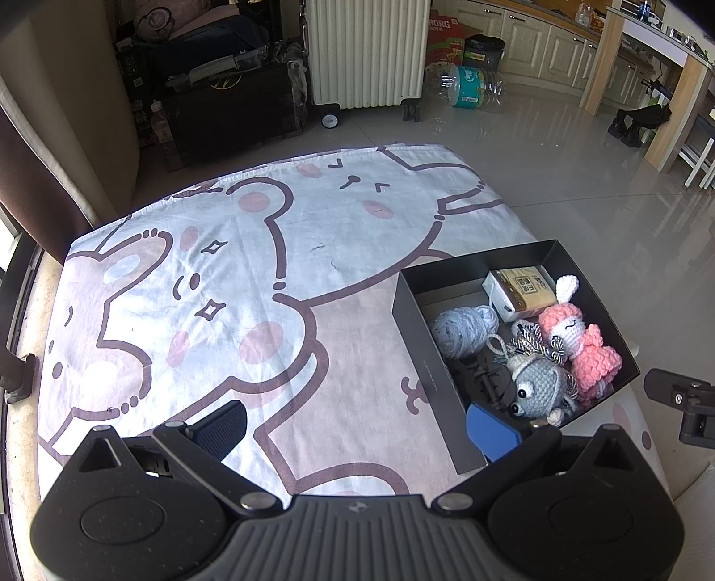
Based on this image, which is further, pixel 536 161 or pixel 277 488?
pixel 536 161

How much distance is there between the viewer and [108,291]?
36.5 cm

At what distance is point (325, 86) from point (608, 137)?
1395 mm

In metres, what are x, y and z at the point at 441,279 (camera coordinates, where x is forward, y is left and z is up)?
(0.315, -0.083, 0.045)

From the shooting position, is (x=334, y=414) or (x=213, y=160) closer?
(x=334, y=414)

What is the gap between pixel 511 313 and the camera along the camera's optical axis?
30.4 centimetres

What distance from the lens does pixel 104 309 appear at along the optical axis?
1.149 feet

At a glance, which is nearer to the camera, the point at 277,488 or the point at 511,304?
the point at 277,488

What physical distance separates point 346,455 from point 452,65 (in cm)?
134.8

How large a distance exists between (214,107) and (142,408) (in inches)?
30.33

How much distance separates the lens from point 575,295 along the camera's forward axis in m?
0.303

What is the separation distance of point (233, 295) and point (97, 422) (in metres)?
0.220

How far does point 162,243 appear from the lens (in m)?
0.404

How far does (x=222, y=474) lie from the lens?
68 mm

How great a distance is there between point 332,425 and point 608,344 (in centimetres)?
28.6

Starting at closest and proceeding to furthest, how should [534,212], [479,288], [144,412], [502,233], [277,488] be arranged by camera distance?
[277,488] < [144,412] < [479,288] < [502,233] < [534,212]

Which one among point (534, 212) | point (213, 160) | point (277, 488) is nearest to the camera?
point (277, 488)

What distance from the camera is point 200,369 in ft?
1.008

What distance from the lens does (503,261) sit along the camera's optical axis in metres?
0.323

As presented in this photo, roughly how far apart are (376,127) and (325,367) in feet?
2.886

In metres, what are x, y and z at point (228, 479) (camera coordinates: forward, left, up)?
(0.065, 0.029, -0.034)

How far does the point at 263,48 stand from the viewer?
0.644m

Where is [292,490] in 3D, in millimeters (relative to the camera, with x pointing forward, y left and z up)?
(253, 53, -138)
